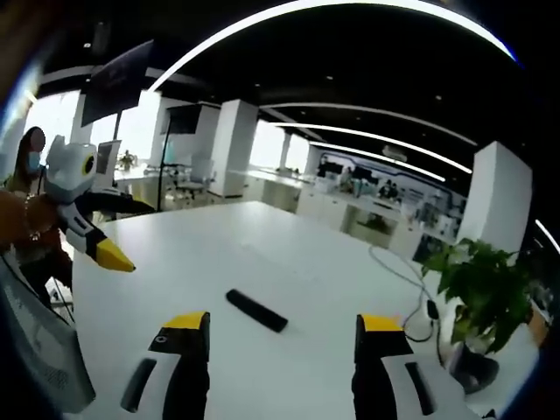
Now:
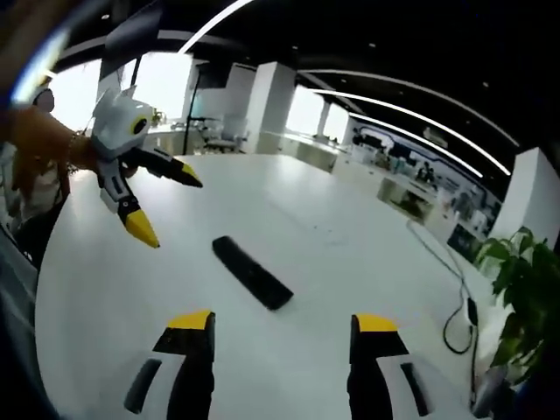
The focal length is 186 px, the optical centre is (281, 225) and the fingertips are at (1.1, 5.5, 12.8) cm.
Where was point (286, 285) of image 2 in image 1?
[279, 314]
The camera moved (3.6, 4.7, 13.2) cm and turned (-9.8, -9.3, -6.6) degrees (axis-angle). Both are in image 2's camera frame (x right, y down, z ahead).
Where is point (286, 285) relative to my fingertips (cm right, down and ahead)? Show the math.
In image 1: (279, 314)
Lens distortion: small
Without the rotation = (279, 314) rotated by (9.8, 9.3, 6.6) degrees = (301, 279)
Shift in x = 301 - 286 = 15 px
Pixels from centre = 301 - 281 = 20 px
Depth = (focal length * move right - pixels from centre * move ahead) / shift = (186 * 3.6 - 20 * 13.2) / 15 = (669.6 - 264) / 15 = 405.6 / 15 = 27.0 cm
Right of the camera ≈ 0.7 cm
Down from the camera ≈ 9.1 cm
Offset = (right, down, depth) - fingertips = (0.7, 9.1, 27.0) - (1.1, 5.5, 12.8) = (-0.4, 3.6, 14.2) cm
Would closing now pinch that exact spot? no
